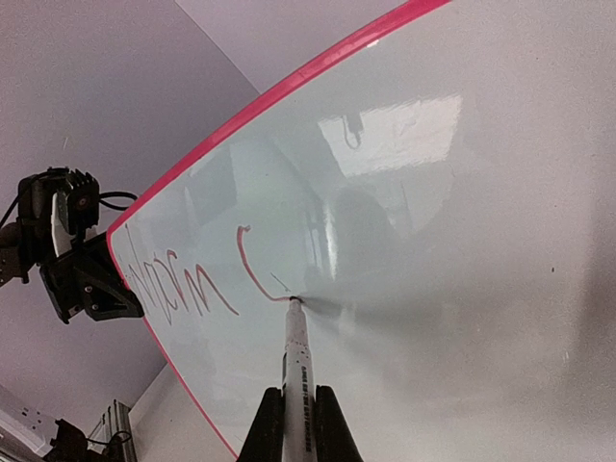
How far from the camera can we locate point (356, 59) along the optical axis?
0.312ft

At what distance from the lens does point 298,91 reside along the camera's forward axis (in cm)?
10.9

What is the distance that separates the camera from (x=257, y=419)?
76 mm

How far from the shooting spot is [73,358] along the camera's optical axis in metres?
0.558

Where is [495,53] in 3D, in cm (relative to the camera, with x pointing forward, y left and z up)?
(7.5, -5.6, 5.2)

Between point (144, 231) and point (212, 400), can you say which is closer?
point (144, 231)

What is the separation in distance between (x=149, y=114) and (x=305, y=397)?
668 mm

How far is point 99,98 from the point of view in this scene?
544mm

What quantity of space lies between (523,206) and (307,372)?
0.285ft

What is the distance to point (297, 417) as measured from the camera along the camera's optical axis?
7.9 centimetres

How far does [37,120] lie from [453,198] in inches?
27.98

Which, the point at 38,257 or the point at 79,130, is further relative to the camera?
the point at 79,130

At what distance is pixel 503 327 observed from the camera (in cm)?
10.3

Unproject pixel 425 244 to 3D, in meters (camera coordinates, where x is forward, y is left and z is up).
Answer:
(0.108, -0.043, -0.004)

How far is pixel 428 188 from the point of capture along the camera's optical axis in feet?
0.331

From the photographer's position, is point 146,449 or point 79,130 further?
point 79,130

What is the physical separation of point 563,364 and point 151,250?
23.3 centimetres

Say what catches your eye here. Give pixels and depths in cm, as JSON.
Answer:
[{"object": "white marker", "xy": [297, 356], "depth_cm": 10.9}]
